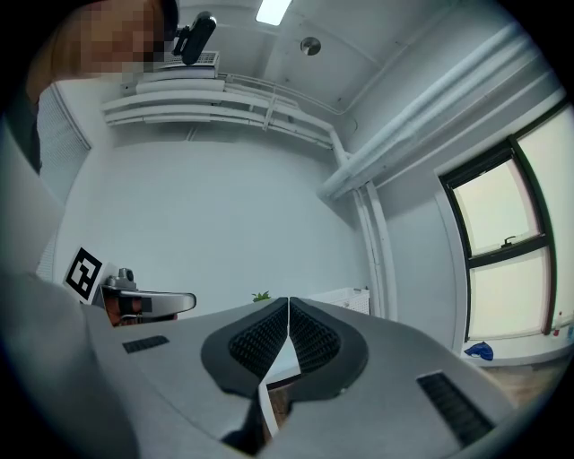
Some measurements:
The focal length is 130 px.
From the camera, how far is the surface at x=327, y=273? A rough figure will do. about 1.4 metres
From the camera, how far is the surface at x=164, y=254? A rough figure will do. about 0.9 metres
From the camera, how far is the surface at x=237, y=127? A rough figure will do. about 1.5 metres
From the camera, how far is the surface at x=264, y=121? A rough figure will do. about 1.3 metres
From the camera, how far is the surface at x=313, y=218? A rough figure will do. about 1.5 metres
